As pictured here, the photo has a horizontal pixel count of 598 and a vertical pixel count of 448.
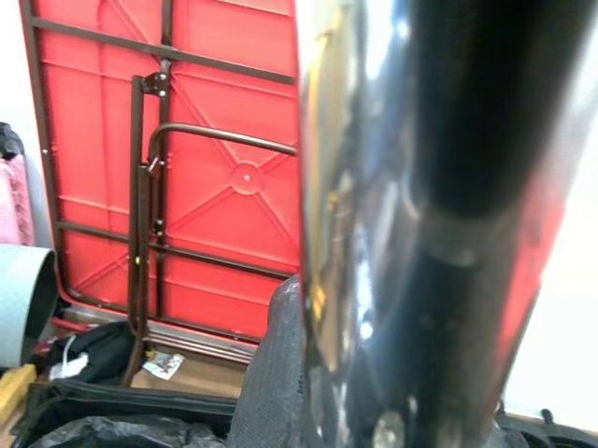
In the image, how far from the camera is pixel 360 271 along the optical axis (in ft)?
0.258

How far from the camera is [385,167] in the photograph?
0.233 ft

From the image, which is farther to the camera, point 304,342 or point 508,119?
point 304,342

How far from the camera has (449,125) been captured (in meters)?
0.068

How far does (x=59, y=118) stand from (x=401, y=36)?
0.836 meters

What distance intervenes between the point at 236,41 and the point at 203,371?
84.0cm

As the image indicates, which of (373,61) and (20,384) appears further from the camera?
(20,384)

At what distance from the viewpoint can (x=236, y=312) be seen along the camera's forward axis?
2.891 ft

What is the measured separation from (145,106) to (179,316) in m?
0.491

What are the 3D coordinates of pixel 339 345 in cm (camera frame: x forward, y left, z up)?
(8.3, -0.9, -2.8)

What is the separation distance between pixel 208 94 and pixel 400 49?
66.8 centimetres

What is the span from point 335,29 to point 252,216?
71.2 centimetres

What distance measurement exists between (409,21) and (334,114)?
0.021 m

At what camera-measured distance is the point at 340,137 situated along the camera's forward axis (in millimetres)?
76

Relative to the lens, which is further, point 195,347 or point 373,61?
point 195,347

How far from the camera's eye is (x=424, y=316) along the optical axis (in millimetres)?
78

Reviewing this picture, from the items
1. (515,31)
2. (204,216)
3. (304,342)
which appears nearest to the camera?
(515,31)

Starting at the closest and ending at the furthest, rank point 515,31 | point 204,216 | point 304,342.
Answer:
point 515,31, point 304,342, point 204,216

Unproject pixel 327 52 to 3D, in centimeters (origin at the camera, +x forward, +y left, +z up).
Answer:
(7.4, -0.5, 3.2)

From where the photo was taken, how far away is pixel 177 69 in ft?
2.195

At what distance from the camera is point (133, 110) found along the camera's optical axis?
25.74 inches

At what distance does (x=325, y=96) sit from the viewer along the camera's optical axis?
0.249 feet

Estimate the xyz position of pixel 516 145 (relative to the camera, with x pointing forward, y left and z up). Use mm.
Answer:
(70, -40, 13)
